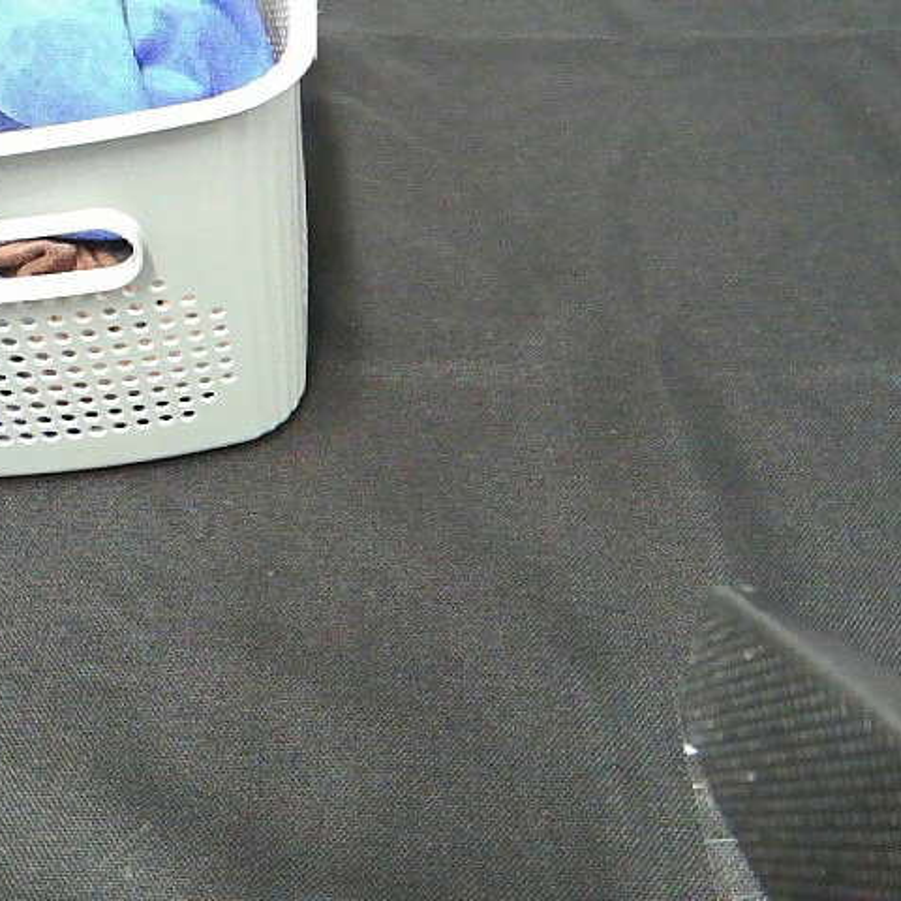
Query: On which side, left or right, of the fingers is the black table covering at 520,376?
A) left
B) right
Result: B)
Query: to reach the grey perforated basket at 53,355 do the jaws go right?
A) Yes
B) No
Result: B)
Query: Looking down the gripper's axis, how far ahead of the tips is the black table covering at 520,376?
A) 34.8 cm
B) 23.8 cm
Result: A)
